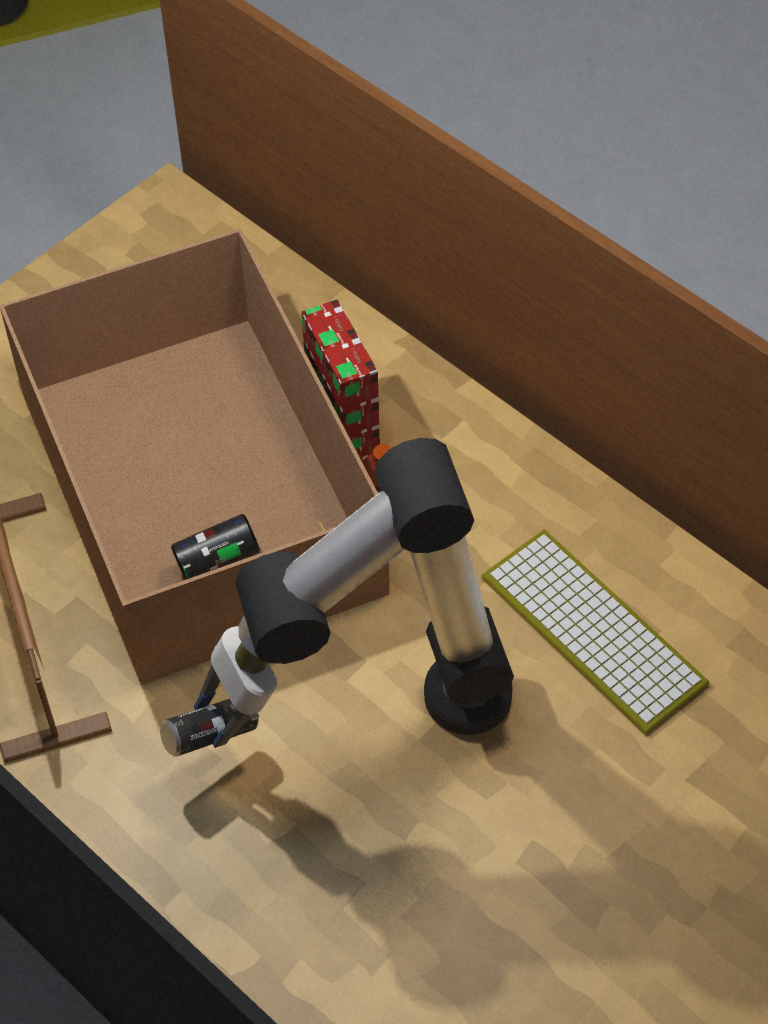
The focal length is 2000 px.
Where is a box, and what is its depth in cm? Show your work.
Pixel: (344, 372)
Endpoints: (313, 307), (379, 435)
Size in pixels = sqrt((379 - 313)**2 + (435 - 307)**2) = 144 px
Actual size ~ 22.7 cm
Depth = focal length * actual size / size in pixels = 2000 * 22.7 / 144 = 315.3 cm
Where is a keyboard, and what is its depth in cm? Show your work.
Pixel: (595, 631)
Endpoints: (513, 551), (677, 708)
Size in pixels = sqrt((677 - 513)**2 + (708 - 551)**2) = 227 px
Actual size ~ 35.7 cm
Depth = focal length * actual size / size in pixels = 2000 * 35.7 / 227 = 314.5 cm
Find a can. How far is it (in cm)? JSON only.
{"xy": [199, 728], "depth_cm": 275.2}
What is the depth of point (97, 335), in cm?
323.1
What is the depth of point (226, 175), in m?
3.530
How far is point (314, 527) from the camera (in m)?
3.110
